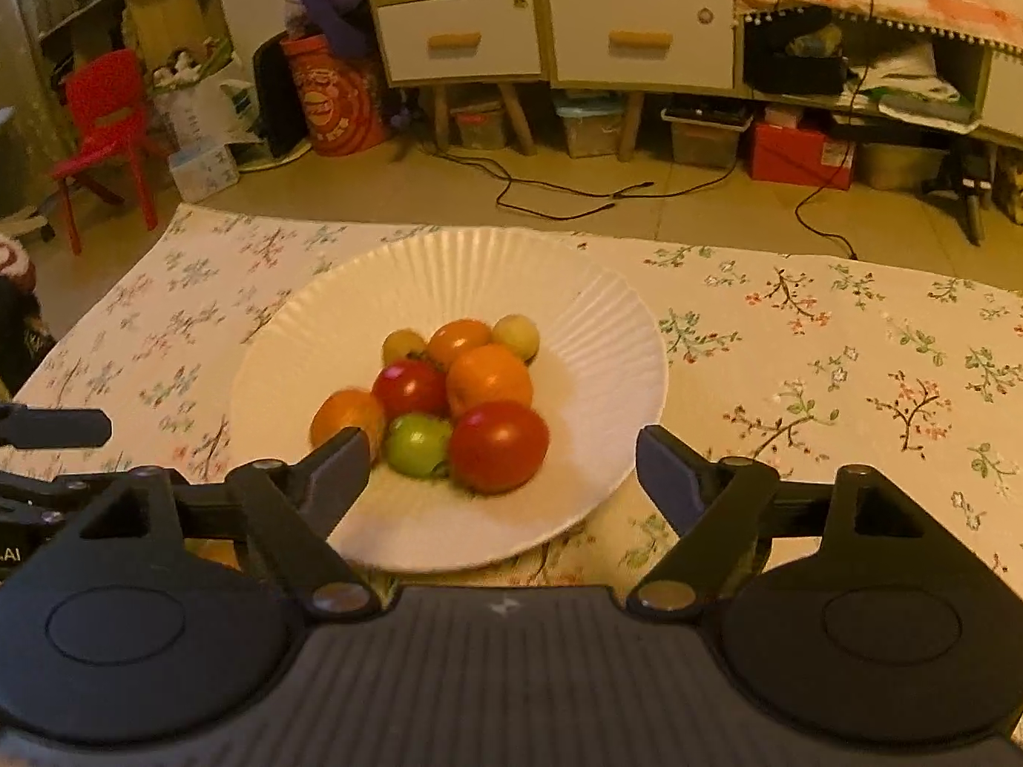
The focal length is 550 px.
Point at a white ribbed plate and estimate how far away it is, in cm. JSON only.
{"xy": [581, 315], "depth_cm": 28.5}
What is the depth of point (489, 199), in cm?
111.0
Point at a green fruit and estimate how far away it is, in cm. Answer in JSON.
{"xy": [420, 443], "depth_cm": 22.8}
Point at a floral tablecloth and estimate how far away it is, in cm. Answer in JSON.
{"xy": [878, 397], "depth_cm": 23.7}
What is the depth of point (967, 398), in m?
0.220
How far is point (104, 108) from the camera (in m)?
1.277
